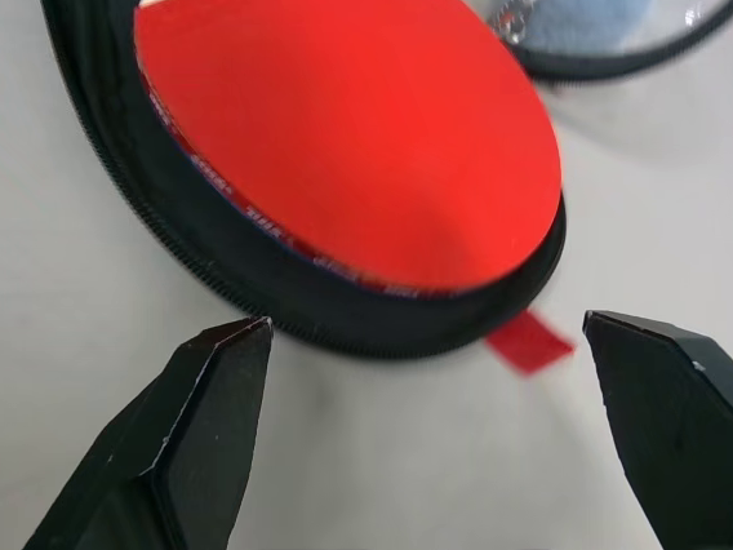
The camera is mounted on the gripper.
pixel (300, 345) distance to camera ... 146 millimetres.
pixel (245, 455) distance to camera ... 85 millimetres.
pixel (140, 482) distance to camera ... 56 millimetres.
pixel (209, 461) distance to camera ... 68 millimetres.
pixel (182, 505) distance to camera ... 60 millimetres.
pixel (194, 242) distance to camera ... 141 millimetres.
